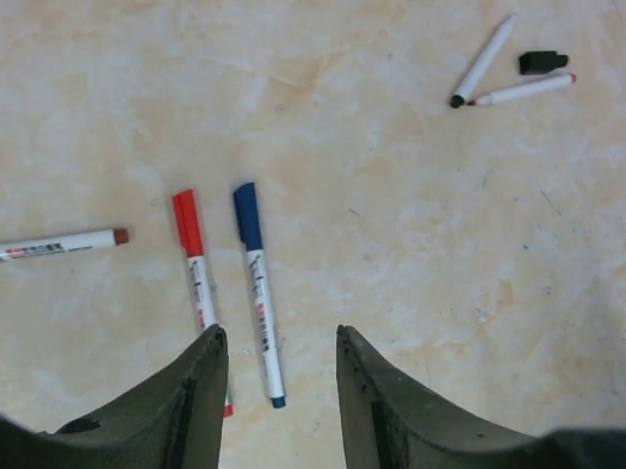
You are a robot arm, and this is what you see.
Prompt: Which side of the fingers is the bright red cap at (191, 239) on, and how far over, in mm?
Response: Left 55mm

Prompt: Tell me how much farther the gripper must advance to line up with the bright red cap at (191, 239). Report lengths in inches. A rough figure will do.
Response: ~5in

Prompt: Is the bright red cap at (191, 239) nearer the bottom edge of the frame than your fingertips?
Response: No

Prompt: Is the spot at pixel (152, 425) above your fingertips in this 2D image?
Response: No

